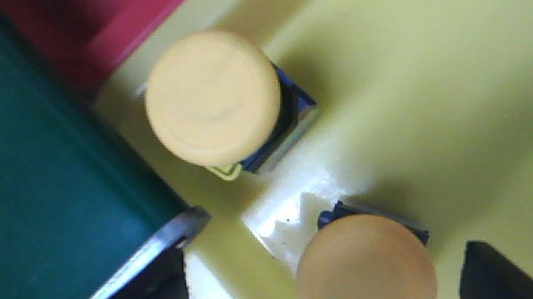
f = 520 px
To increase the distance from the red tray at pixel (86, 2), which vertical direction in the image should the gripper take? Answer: down
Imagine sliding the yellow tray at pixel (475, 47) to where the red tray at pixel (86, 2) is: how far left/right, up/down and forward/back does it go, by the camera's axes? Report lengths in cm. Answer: 16.6 cm left, 2.3 cm up, 1.8 cm forward
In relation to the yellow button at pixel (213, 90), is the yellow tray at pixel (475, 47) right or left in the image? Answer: right
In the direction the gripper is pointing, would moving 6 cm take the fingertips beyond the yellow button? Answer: yes
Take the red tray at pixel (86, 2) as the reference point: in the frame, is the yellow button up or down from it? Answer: down
